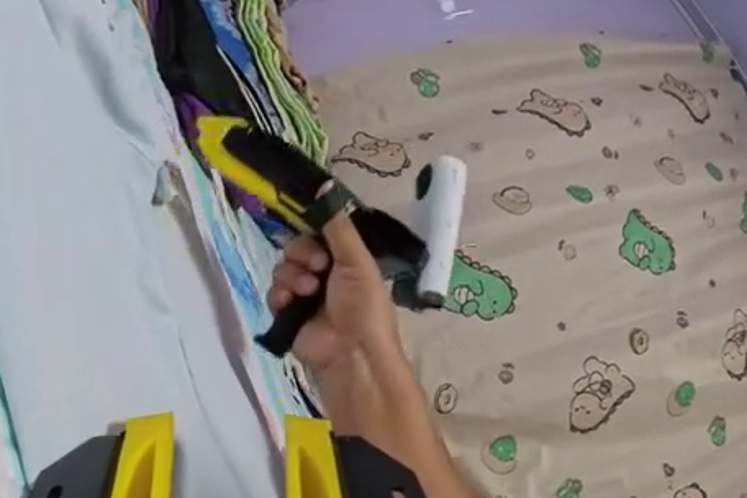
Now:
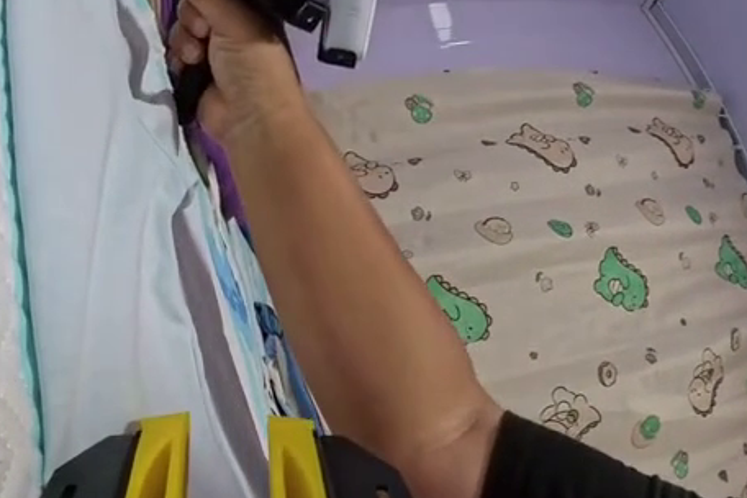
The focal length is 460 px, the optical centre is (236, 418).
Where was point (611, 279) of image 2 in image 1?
[636, 242]
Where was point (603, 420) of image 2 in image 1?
[637, 389]
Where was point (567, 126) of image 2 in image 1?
[578, 89]
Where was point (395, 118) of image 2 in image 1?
[402, 94]
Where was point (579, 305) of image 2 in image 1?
[605, 272]
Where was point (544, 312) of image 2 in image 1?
[570, 281]
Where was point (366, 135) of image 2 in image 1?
[374, 112]
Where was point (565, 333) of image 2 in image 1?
[593, 301]
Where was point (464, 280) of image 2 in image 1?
[485, 254]
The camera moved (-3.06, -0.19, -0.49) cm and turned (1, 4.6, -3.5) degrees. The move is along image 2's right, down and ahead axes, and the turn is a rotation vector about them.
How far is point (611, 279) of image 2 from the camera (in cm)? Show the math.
In image 1: (636, 242)
Lens distortion: too large to triangulate
Depth ≈ 132.2 cm
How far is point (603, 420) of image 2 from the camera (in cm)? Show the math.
In image 1: (637, 389)
Lens distortion: too large to triangulate
Depth ≈ 136.0 cm
